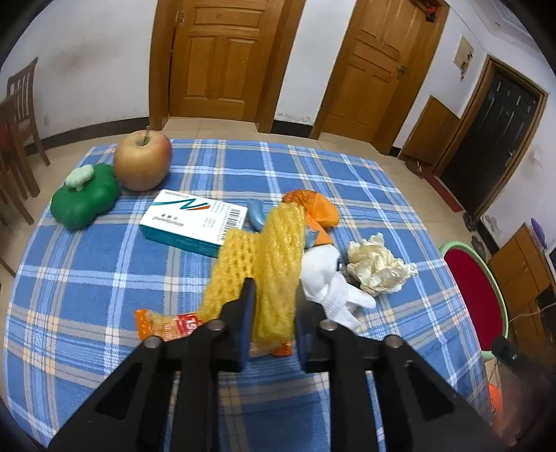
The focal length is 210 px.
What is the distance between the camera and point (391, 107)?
5.711 feet

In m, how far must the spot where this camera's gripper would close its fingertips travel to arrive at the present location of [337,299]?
0.04

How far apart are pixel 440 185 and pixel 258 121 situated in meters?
2.26

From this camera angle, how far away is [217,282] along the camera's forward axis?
0.12m

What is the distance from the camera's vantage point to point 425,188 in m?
1.80

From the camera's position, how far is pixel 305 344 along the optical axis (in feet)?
0.23

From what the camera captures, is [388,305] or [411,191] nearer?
[388,305]

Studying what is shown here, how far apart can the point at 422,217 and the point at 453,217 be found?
0.68 metres

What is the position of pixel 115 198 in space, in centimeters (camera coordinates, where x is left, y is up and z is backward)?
(17.2, 3.4, -18.1)

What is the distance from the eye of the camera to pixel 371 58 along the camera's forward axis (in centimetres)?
133.5

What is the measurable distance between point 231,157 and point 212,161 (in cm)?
2.8

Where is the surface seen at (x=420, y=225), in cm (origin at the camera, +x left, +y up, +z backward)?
(-23.1, 0.7, -28.3)

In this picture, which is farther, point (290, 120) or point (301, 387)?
point (290, 120)

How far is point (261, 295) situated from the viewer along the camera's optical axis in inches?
4.19

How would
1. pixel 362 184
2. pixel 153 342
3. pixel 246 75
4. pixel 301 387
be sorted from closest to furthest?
pixel 153 342 → pixel 301 387 → pixel 362 184 → pixel 246 75

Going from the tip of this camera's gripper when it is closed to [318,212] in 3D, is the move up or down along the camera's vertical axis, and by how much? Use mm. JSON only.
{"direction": "up", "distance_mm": 52}

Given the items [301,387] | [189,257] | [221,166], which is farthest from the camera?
[221,166]

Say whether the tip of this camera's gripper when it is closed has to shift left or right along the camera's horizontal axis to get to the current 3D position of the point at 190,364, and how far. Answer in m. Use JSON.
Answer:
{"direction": "left", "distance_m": 0.027}

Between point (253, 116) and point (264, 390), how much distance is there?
1.91 meters

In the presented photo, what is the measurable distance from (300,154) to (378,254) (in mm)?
231

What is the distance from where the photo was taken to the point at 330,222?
21.1 centimetres

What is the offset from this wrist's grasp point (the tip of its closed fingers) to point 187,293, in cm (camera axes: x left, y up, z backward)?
(6.7, -1.4, -1.8)

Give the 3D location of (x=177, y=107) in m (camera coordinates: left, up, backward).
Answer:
(0.848, 1.052, -1.484)

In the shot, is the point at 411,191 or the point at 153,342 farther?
the point at 411,191

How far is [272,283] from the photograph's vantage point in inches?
4.11

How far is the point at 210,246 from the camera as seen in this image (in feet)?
0.54

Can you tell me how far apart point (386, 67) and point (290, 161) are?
2110 mm
